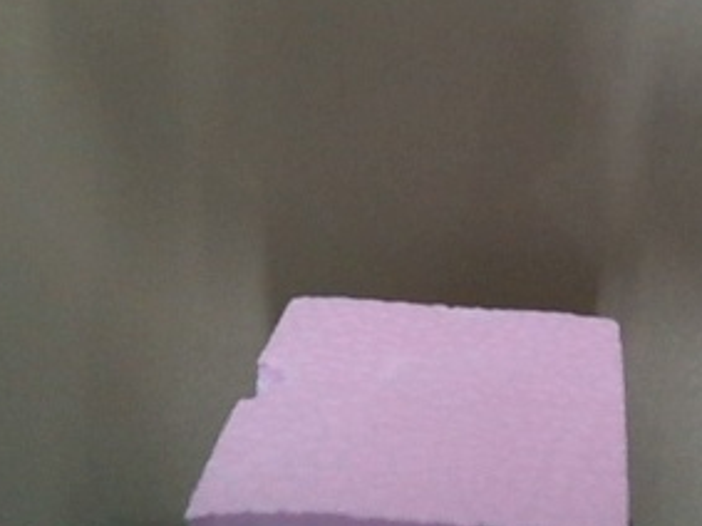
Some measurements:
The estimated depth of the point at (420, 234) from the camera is 19.4 cm.
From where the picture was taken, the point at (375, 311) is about 17.3 cm away.
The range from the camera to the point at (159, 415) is 22.8 cm.
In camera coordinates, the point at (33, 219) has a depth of 22.5 cm.
